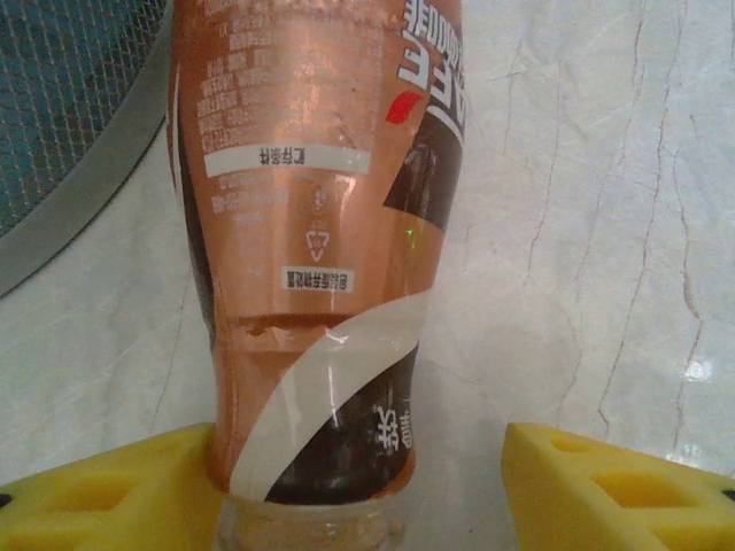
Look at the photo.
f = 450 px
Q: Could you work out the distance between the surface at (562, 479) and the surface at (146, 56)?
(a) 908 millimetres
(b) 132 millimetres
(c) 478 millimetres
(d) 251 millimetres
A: (b) 132 millimetres
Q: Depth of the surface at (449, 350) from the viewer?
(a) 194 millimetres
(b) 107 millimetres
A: (b) 107 millimetres
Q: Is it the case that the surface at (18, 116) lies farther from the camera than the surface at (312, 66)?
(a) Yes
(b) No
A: (a) Yes
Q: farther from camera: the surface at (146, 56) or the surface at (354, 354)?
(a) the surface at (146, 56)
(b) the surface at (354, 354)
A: (a) the surface at (146, 56)
